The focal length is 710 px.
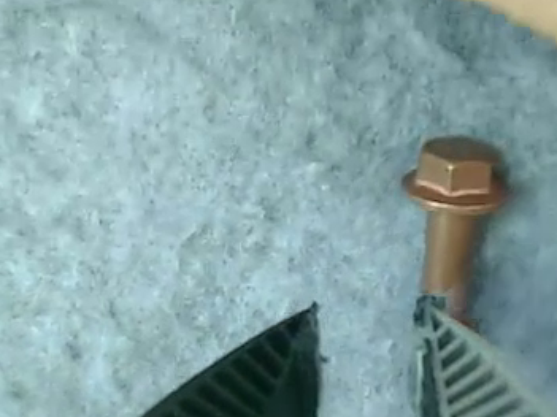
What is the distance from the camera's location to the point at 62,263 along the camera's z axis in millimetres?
168

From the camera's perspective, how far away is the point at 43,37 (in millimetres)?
149

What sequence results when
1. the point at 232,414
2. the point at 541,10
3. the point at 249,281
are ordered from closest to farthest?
the point at 541,10, the point at 232,414, the point at 249,281

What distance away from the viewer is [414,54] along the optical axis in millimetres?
136

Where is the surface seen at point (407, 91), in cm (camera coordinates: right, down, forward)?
(2.5, -2.3, 13.9)

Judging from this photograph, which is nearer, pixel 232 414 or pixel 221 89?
pixel 232 414

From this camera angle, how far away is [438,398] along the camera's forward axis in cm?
10.1

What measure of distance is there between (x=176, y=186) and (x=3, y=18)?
47 mm

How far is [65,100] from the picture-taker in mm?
153

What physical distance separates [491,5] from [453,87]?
5.6 centimetres

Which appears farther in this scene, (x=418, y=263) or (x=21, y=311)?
(x=21, y=311)

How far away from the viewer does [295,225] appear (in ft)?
0.504

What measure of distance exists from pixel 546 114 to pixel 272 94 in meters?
0.054

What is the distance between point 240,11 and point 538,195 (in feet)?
0.228

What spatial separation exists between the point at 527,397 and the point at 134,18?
101 mm

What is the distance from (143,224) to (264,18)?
0.172 feet

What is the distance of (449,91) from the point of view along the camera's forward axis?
0.451ft

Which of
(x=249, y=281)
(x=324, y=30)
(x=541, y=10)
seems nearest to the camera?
(x=541, y=10)

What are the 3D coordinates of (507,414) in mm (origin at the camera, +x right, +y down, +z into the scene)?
(31, 28, 95)

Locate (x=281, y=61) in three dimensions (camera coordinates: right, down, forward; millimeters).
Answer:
(1, -29, 142)

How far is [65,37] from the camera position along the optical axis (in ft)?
0.487

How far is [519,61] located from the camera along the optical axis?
0.133 m

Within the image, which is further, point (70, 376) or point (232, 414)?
point (70, 376)
